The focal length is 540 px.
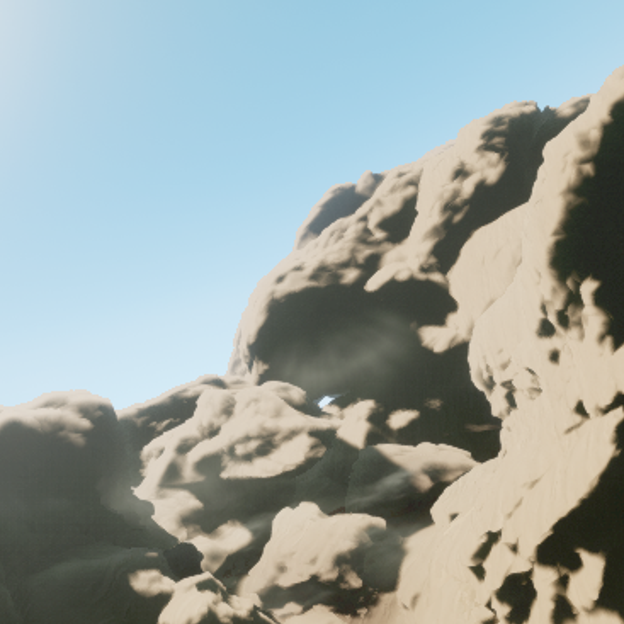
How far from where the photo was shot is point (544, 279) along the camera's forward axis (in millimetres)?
44644

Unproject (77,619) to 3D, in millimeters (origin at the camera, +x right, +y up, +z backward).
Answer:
(-22815, -29765, -49911)

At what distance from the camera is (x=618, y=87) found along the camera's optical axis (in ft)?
133

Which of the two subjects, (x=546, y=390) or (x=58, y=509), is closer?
(x=546, y=390)

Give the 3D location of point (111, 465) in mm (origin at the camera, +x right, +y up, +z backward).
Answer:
(-28246, -21435, -72804)

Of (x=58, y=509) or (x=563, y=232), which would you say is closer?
(x=563, y=232)

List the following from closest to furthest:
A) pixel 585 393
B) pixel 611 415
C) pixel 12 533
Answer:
pixel 611 415 → pixel 585 393 → pixel 12 533

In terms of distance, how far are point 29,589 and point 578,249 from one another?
58611 mm

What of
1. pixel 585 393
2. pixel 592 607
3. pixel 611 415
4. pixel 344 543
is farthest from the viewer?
pixel 344 543

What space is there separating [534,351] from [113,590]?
48.0m

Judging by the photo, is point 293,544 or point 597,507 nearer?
point 597,507

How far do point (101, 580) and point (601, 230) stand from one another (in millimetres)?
56140

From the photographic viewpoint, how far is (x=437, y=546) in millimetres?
57436

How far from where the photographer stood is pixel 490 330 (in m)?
65.7

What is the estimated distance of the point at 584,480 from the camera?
37056 mm

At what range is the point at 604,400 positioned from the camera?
133 feet

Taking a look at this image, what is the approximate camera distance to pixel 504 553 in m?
43.8

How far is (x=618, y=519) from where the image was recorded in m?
36.6

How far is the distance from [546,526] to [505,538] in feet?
19.3

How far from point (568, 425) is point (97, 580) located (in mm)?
47668

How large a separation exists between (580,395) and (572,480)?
8174 millimetres

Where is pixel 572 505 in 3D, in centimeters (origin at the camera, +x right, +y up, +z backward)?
(1640, -1255, -3699)

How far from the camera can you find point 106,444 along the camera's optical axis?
73.8 metres
